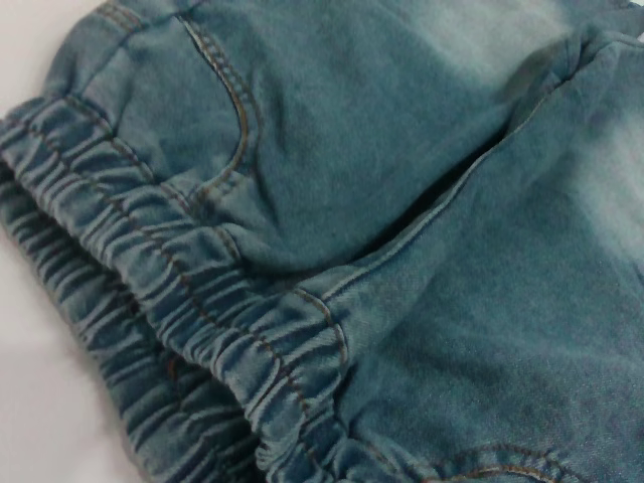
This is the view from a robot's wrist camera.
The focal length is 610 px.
Q: Tell me how far into the scene the point at (425, 48) sits, measured from the camera.
A: 14 in
Q: How far away does the point at (599, 412) sit from the point where this was shot?
A: 10 in
Q: How far does the camera sit from the point at (284, 364)?
A: 8 in
Q: Looking at this photo, what's the depth of the point at (628, 329)?
A: 12 in
Q: which of the point at (471, 181) and the point at (211, 440) does the camera see from farther away
A: The point at (471, 181)
Q: Find the distance between the point at (533, 367) and the camera.
A: 10 in
